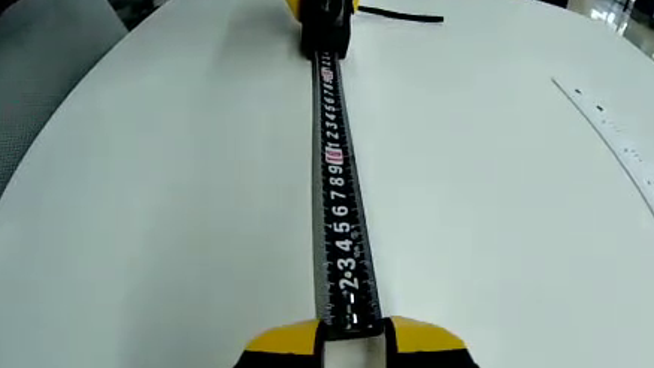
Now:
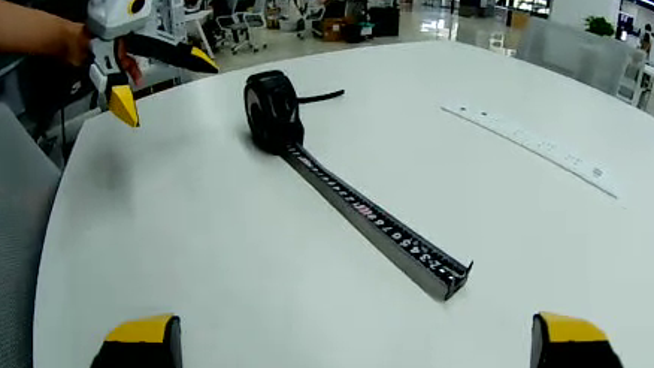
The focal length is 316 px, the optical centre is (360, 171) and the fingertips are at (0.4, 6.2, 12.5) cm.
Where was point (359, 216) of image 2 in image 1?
[321, 158]
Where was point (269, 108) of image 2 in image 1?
[317, 5]
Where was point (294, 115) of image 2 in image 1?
[342, 19]
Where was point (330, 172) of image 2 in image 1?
[344, 96]
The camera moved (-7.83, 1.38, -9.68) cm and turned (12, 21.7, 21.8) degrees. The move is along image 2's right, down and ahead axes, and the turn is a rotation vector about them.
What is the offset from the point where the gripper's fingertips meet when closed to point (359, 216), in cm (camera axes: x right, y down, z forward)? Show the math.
Same point in image 1: (321, 158)
Lens distortion: small
With the camera's turn undone = (321, 158) rotated by (-12, -21.7, -21.8) degrees = (199, 270)
Shift in x = 199 - 359 = -160 px
Pixels from centre = 199 - 360 = -161 px
Depth = (focal length * move right - pixels from centre * move ahead) / shift = (316 * (-7.83) - (-161) * (-9.68)) / (-160) = (-2474.28 - 1558.48) / (-160) = -4032.76 / (-160) = 25.2 cm
Right of the camera = (x - centre x) * depth / focal length = (359 - 360) * 25.2 / 316 = -0.1 cm
Down from the camera = (y - centre y) * depth / focal length = (216 - 171) * 25.2 / 316 = 3.6 cm
From the fingertips = (right, down, depth) - fingertips = (-0.1, 3.6, 25.2) - (0.4, 6.2, 12.5) = (-0.5, -2.6, 12.7) cm
Between the fingers? no
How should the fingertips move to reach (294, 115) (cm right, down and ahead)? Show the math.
Same point in image 1: (342, 19)
Lens distortion: significant, but it mostly cancels in the depth
With the camera's turn undone = (342, 19) rotated by (-12, -21.7, -21.8) degrees = (173, 121)
Shift in x = 173 - 294 = -121 px
Pixels from centre = 173 - 360 = -187 px
Depth = (focal length * move right - pixels from centre * move ahead) / shift = (316 * (-7.83) - (-187) * (-9.68)) / (-121) = (-2474.28 - 1810.16) / (-121) = -4284.44 / (-121) = 35.4 cm
Right of the camera ≈ -7.5 cm
Down from the camera ≈ -6.4 cm
From the fingertips = (right, down, depth) - fingertips = (-7.5, -6.4, 35.4) - (0.4, 6.2, 12.5) = (-7.9, -12.6, 22.9) cm
Between the fingers? no
